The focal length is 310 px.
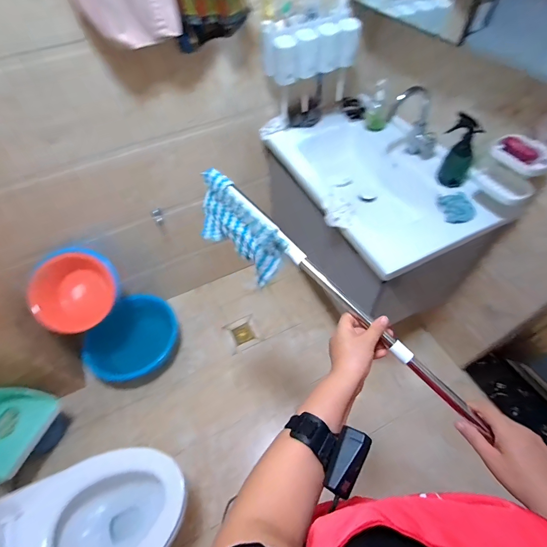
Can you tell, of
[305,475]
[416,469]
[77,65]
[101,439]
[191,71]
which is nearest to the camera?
[305,475]

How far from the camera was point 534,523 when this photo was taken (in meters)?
0.24

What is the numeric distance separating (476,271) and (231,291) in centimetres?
101.5

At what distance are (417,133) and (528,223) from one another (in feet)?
1.33

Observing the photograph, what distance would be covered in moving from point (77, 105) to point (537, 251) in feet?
4.49

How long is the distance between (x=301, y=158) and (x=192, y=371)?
1.00 m

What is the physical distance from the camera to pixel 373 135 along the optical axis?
41.22 inches

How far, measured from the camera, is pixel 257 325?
147.2 cm

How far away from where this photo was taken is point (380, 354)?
1.554 ft

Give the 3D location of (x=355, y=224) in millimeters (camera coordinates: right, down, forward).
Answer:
(301, -178, 1124)

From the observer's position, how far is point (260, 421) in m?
1.24

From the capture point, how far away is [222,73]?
0.95 m

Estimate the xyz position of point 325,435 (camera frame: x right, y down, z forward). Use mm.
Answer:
(62, 193, 359)

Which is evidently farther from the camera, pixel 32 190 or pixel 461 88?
pixel 32 190

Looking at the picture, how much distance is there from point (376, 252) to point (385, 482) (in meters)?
0.80

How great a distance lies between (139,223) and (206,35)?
73.3 cm

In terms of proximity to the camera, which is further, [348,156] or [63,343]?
[63,343]

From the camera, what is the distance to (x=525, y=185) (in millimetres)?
756

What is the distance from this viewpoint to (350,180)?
1088mm

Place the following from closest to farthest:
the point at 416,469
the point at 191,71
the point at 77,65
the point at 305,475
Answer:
the point at 305,475
the point at 77,65
the point at 191,71
the point at 416,469

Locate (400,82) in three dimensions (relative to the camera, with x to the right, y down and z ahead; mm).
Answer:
(420, -626, 1014)

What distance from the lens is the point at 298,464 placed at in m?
0.35
